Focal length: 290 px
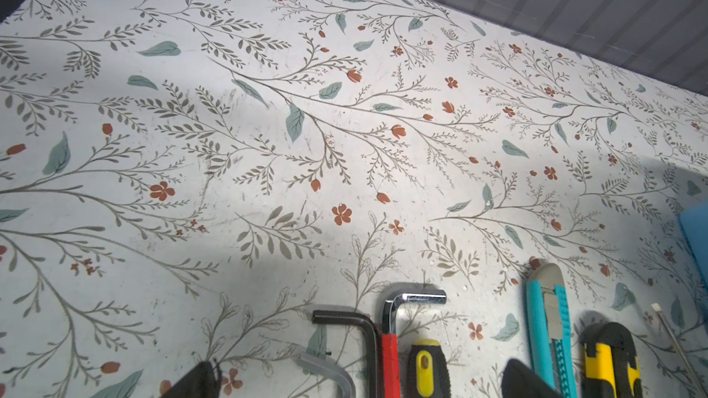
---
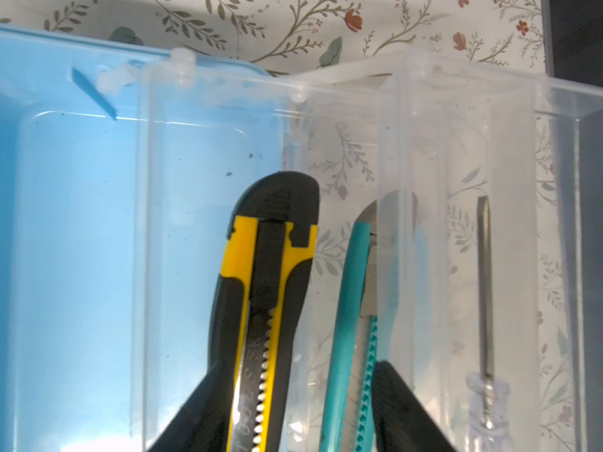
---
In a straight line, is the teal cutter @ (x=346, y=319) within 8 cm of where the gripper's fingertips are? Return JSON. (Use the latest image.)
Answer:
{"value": true}
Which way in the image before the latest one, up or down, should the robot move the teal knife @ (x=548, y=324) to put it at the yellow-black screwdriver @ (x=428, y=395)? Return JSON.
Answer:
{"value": "down"}
